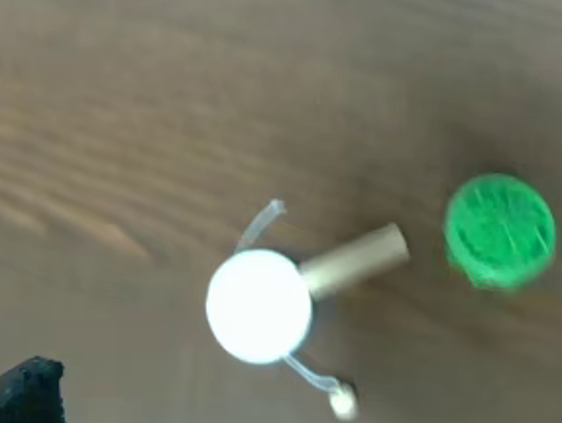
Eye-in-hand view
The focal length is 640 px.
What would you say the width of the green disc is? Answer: 2.1in
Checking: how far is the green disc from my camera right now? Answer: 12.1in
